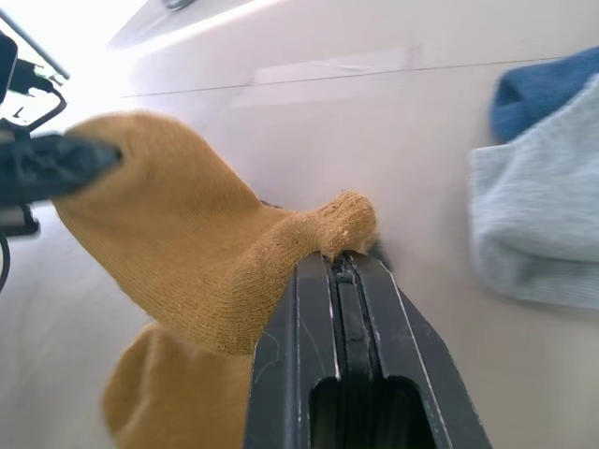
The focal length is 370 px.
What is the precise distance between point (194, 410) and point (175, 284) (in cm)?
7.6

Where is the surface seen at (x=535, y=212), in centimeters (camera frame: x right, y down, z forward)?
(9.9, -0.5, 15.0)

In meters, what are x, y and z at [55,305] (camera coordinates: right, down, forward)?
(-0.201, 0.068, 0.307)

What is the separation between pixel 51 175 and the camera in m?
0.163

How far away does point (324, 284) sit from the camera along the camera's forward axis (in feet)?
0.239

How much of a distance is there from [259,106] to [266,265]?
0.267 meters

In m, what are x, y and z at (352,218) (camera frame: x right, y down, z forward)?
(0.015, -0.002, 0.097)

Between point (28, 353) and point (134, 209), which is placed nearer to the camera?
point (134, 209)

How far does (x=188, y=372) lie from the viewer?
0.181 meters

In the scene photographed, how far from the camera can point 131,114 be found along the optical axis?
0.541 feet

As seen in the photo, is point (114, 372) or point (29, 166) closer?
point (29, 166)

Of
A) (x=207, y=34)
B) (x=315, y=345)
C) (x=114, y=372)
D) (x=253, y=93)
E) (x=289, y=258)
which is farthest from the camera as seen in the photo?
(x=207, y=34)

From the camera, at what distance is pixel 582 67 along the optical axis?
18.0cm

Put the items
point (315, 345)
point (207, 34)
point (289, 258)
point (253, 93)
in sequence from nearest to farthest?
point (315, 345) → point (289, 258) → point (253, 93) → point (207, 34)

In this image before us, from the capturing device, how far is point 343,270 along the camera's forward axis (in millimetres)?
82

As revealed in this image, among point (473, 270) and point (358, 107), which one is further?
point (358, 107)

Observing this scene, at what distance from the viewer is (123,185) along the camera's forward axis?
0.164 metres

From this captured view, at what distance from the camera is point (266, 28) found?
43.3 centimetres

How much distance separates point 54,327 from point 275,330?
30.0cm

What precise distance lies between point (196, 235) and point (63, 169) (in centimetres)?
6.6

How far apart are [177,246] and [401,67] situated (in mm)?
226

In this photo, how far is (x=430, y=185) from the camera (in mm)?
205

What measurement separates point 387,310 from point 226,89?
37.2 centimetres
